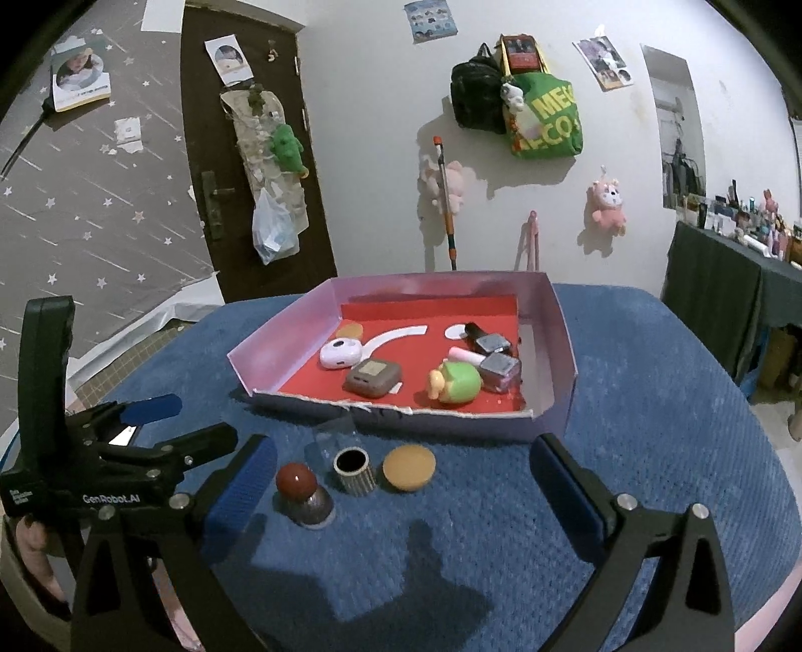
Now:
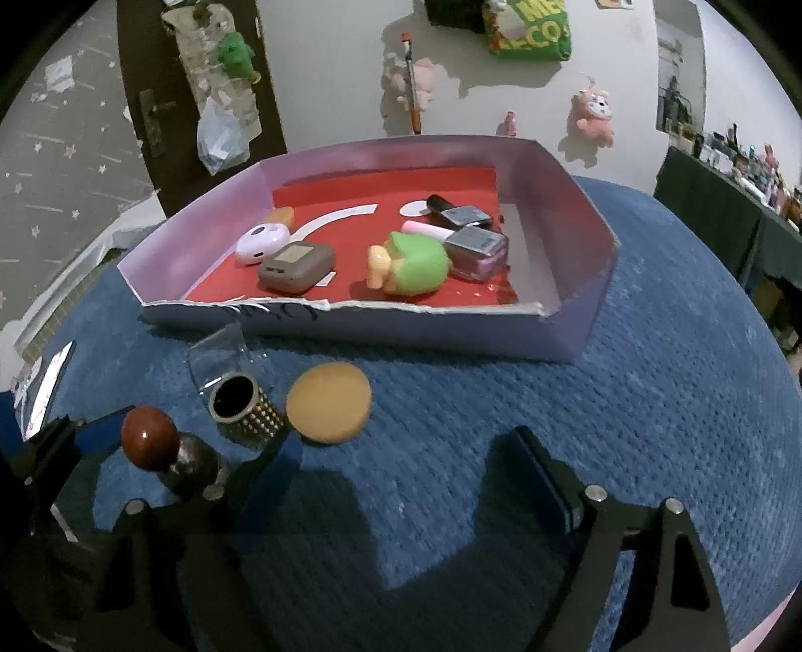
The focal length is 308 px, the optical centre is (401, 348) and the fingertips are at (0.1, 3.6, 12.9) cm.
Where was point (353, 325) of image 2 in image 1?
[423, 423]
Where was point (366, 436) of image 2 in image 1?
[430, 487]
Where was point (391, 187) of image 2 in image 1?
[437, 311]
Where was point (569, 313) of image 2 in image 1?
[550, 414]
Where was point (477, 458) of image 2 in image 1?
[495, 498]
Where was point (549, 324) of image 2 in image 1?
[539, 422]
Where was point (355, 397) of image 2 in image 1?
[426, 464]
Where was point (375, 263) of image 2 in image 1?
[434, 383]
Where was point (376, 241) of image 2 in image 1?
[432, 364]
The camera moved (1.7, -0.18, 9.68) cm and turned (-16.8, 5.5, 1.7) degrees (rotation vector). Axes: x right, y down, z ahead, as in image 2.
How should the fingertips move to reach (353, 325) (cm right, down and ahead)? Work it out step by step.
Match in image 1: (423, 423)
Lens distortion: small
Without the rotation = (423, 423) rotated by (16.8, -5.5, -1.7) degrees = (394, 331)
Parallax in x = 394 - 353 = 41 px
Pixels from centre = 394 - 401 = -7 px
Depth = (focal length * move right - pixels from centre * move ahead) / parallax = (308 * 1.7 - (-7) * 9.68) / 41 = (523.6 - (-67.76)) / 41 = 591.36 / 41 = 14.4 cm
Right of the camera = (x - centre x) * depth / focal length = (353 - 401) * 14.4 / 308 = -2.2 cm
Down from the camera = (y - centre y) * depth / focal length = (325 - 348) * 14.4 / 308 = -1.1 cm
Offset = (right, down, depth) - fingertips = (-2.2, -1.1, 14.4) - (0.1, 3.6, 12.9) = (-2.3, -4.7, 1.5) cm
Between the fingers? no
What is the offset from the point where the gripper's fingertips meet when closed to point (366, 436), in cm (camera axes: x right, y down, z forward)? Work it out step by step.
Match in image 1: (430, 487)
Lens distortion: too large to triangulate
Depth by eye ~ 12.8 cm
Right of the camera = (x - centre x) * depth / focal length = (366 - 401) * 12.8 / 308 = -1.5 cm
Down from the camera = (y - centre y) * depth / focal length = (436 - 348) * 12.8 / 308 = 3.7 cm
Offset = (right, down, depth) - fingertips = (-1.5, 3.7, 12.8) - (0.1, 3.6, 12.9) = (-1.6, 0.1, -0.1) cm
Between the fingers? yes
